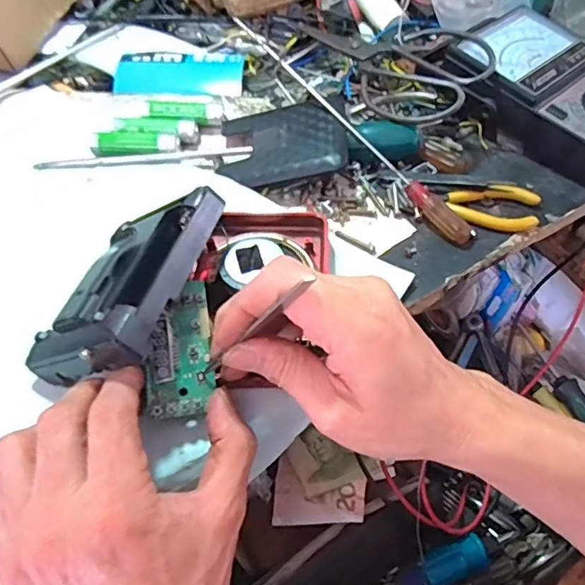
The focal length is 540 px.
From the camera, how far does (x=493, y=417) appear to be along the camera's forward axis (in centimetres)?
26.4

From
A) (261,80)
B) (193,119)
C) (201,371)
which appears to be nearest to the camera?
(201,371)

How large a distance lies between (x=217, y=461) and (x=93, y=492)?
5.7 centimetres

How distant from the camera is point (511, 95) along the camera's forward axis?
0.396m

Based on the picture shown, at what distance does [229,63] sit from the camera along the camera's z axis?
48.3 cm

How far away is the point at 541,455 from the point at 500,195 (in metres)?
0.201

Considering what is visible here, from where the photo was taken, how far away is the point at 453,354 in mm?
502

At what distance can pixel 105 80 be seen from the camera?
50.3 cm

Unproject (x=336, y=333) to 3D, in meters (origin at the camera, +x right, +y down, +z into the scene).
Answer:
(0.020, 0.018, 0.236)

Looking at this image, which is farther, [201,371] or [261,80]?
[261,80]

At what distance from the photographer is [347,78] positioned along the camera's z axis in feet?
1.569

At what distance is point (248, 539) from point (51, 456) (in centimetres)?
19.9

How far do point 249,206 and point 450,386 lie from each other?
7.61 inches

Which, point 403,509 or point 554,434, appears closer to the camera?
point 554,434

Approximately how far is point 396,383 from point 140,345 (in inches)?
4.81

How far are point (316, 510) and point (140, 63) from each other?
397 millimetres

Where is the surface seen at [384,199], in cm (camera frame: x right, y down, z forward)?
(7.0, -6.9, 39.5)

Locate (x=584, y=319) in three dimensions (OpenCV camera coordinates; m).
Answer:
(0.262, 0.024, 0.455)

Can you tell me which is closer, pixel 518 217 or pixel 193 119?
pixel 518 217

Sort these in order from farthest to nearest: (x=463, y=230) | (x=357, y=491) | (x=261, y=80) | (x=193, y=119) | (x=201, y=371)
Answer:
1. (x=261, y=80)
2. (x=193, y=119)
3. (x=357, y=491)
4. (x=463, y=230)
5. (x=201, y=371)

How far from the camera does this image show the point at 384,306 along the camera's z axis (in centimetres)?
24.4

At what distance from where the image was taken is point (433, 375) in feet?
0.840

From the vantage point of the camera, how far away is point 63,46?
1.703 ft
